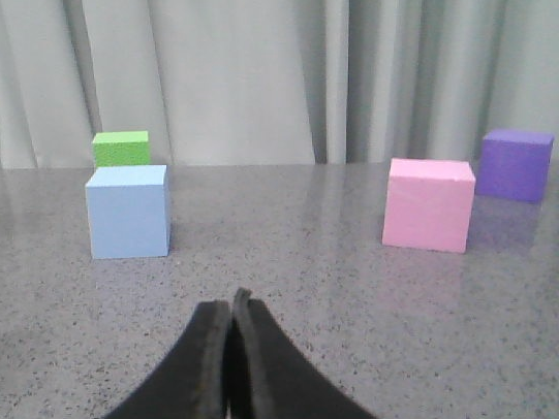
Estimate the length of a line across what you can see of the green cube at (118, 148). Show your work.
Physical span ≈ 5.8 cm
Edge pixels: (94, 149), (149, 147)
Span in the image = √((149 - 94)² + (149 - 147)²) = 55 px
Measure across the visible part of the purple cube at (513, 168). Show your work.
Physical span ≈ 7.3 cm
Edge pixels: (509, 198), (519, 130)
Span in the image = √((519 - 509)² + (198 - 130)²) = 69 px
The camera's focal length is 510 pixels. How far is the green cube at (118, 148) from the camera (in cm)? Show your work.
Depth = focal length · physical span / span in the image = 510 · 5.8 / 55 = 53.8 cm
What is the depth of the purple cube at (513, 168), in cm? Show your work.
Depth = focal length · physical span / span in the image = 510 · 7.3 / 69 = 54.0 cm
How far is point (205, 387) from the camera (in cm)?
7.9
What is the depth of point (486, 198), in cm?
53.8
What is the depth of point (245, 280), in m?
0.369
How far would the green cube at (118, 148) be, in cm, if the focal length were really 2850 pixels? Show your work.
Depth = focal length · physical span / span in the image = 2850 · 5.8 / 55 = 300.5 cm
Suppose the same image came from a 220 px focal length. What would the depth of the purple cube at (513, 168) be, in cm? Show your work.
Depth = focal length · physical span / span in the image = 220 · 7.3 / 69 = 23.3 cm
